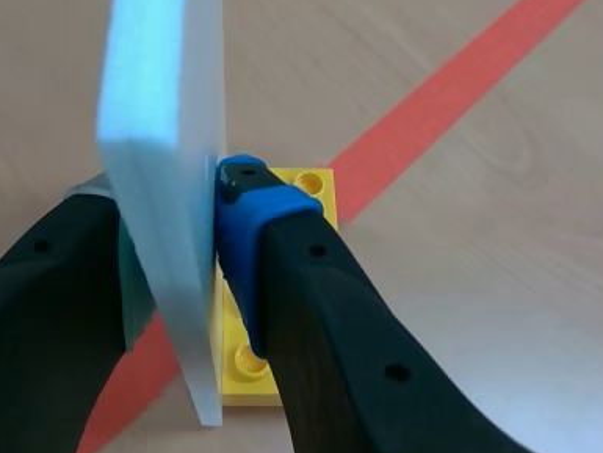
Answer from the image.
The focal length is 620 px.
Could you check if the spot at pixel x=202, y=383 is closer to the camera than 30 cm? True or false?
True
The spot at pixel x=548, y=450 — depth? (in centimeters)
Maybe 19.5 cm.
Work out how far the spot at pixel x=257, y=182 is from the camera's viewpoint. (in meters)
Looks like 0.109 m.
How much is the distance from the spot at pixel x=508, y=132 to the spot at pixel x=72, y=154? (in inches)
I get 6.6 in.
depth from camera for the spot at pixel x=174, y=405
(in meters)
Looks like 0.179 m.
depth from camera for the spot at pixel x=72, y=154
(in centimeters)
Depth: 20.6 cm.
